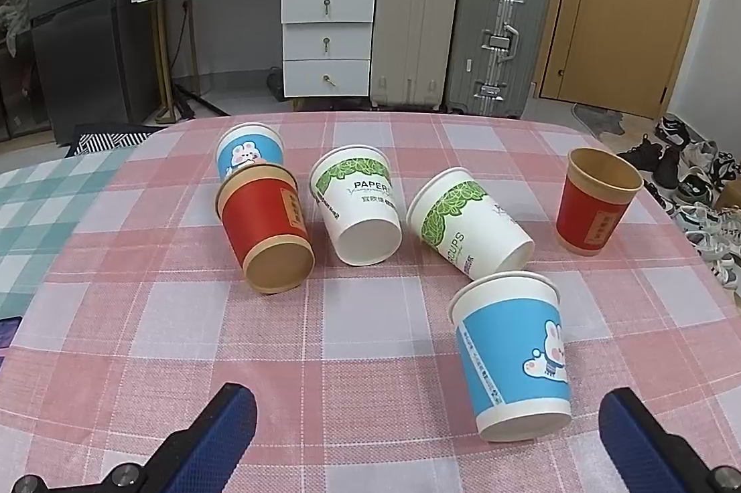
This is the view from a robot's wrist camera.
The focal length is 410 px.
Which side edge of the image does the blue bunny cup at 515,361 fail to be nearer to than the red cup at 267,231, left or right?
Answer: left
If a finger tracing straight across the picture must touch the blue bunny cup at 515,361 before the red cup at 267,231, does it start from the left or right?
Answer: right
Would a line sliding down from the top of the photo reach the blue bunny cup at 515,361 before the red cup at 267,231?
Answer: no
